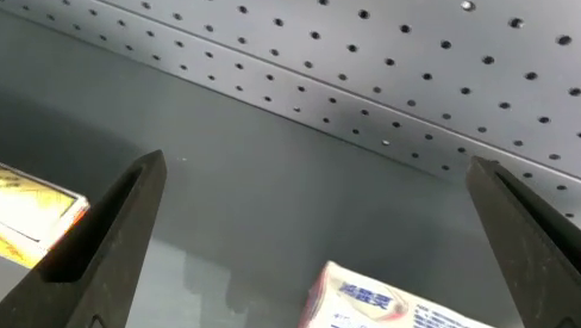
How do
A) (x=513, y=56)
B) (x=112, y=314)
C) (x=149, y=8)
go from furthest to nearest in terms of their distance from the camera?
(x=149, y=8), (x=513, y=56), (x=112, y=314)

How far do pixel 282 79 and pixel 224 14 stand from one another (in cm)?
6.5

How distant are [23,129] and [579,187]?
17.53 inches

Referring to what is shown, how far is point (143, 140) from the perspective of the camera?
1.077 ft

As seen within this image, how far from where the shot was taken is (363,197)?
317mm

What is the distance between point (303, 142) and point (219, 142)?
0.236ft

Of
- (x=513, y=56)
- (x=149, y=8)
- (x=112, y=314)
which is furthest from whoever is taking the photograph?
(x=149, y=8)

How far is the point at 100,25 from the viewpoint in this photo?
34.3 centimetres

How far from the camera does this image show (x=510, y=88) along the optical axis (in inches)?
9.70

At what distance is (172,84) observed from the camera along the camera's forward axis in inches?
14.15

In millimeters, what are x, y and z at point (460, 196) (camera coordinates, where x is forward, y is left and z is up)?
(319, -140, -27)

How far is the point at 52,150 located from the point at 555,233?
34.2 centimetres

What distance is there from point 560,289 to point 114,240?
0.096m

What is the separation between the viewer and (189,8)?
11.64 inches

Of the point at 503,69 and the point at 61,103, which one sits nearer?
the point at 503,69

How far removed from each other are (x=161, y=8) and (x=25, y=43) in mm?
168

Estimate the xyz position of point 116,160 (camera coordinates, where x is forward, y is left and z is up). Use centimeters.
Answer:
(31.4, 14.2, 0.3)

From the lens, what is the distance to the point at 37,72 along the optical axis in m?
0.359

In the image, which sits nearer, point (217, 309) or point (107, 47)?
point (217, 309)

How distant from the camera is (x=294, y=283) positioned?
0.273 meters

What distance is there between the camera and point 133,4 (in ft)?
1.019

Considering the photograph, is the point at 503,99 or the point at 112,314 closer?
the point at 112,314

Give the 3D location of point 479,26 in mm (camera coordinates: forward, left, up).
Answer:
(222, -107, 78)
